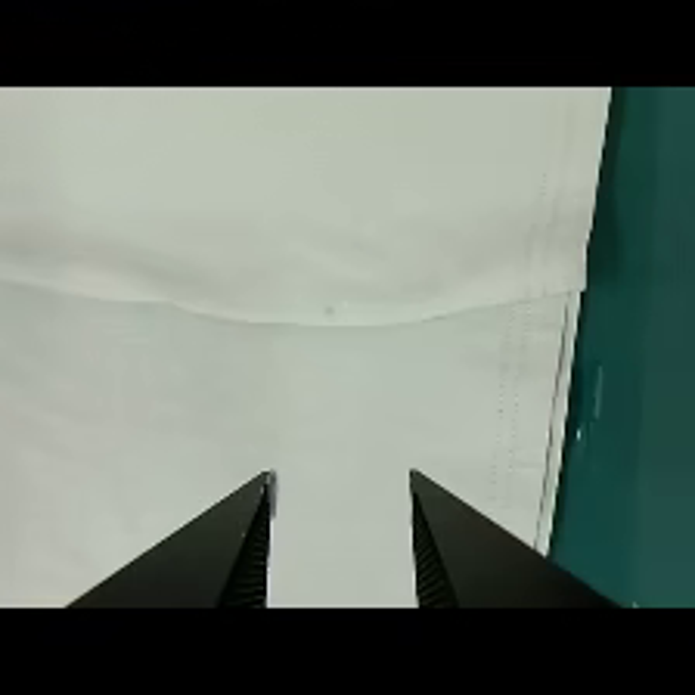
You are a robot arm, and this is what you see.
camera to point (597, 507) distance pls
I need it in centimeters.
Depth: 31.9 cm.

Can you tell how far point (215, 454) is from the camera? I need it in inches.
Around 14.3 in.

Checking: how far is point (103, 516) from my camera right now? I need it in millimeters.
Maybe 387 mm.

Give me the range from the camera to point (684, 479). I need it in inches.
That's 12.0 in.

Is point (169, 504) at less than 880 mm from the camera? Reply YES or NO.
YES

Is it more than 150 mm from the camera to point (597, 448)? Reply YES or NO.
YES

